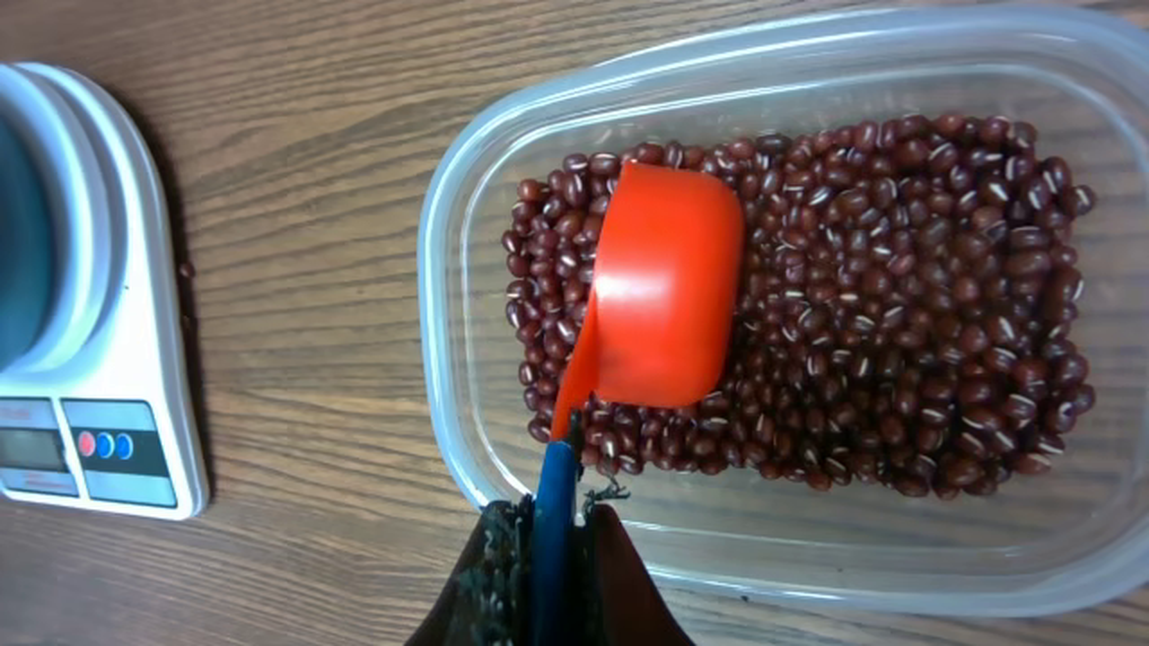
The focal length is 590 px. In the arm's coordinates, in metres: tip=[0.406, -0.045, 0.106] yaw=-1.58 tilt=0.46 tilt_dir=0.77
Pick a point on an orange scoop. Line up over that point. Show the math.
Orange scoop: pixel (649, 356)
Spot straight below the gripper: (661, 413)
Gap right in the picture ~ 0.002 m
Gap up in the picture ~ 0.021 m
Picture right, in the arm's axes = (cos(yaw), sin(yaw)) = (cos(-1.58), sin(-1.58)) = (-0.009, -1.000)
Picture up, in the arm's axes = (-sin(yaw), cos(yaw)) = (1.000, -0.009)
Move = gap right * picture right + gap up * picture up = 0.002 * (-0.009, -1.000) + 0.021 * (1.000, -0.009) = (0.021, -0.002) m
Goal = tip + move = (0.406, -0.045) + (0.021, -0.002) = (0.427, -0.047) m
Distance to move = sqrt(0.021**2 + (-0.002)**2) = 0.021 m
Lined up before the move (within 0.02 m)? 0.021 >= 0.02, so no
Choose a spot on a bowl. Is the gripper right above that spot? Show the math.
Bowl: pixel (1034, 549)
Spot straight below the gripper: (661, 413)
Gap right in the picture ~ 0.104 m
Gap up in the picture ~ -0.040 m
Picture right, in the arm's axes = (cos(yaw), sin(yaw)) = (cos(-1.58), sin(-1.58)) = (-0.009, -1.000)
Picture up, in the arm's axes = (-sin(yaw), cos(yaw)) = (1.000, -0.009)
Move = gap right * picture right + gap up * picture up = 0.104 * (-0.009, -1.000) + (-0.040) * (1.000, -0.009) = (-0.041, -0.104) m
Goal = tip + move = (0.406, -0.045) + (-0.041, -0.104) = (0.365, -0.149) m
Distance to move = sqrt((-0.041)**2 + (-0.104)**2) = 0.112 m
Lined up (within 0.02 m)? 0.112 >= 0.02, so no
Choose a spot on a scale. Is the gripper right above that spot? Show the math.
Scale: pixel (101, 454)
Spot straight below the gripper: (661, 413)
Gap right in the picture ~ -0.284 m
Gap up in the picture ~ -0.055 m
Picture right, in the arm's axes = (cos(yaw), sin(yaw)) = (cos(-1.58), sin(-1.58)) = (-0.009, -1.000)
Picture up, in the arm's axes = (-sin(yaw), cos(yaw)) = (1.000, -0.009)
Move = gap right * picture right + gap up * picture up = -0.284 * (-0.009, -1.000) + (-0.055) * (1.000, -0.009) = (-0.052, 0.284) m
Goal = tip + move = (0.406, -0.045) + (-0.052, 0.284) = (0.354, 0.239) m
Distance to move = sqrt((-0.052)**2 + 0.284**2) = 0.289 m
Lined up (within 0.02 m)? 0.289 >= 0.02, so no
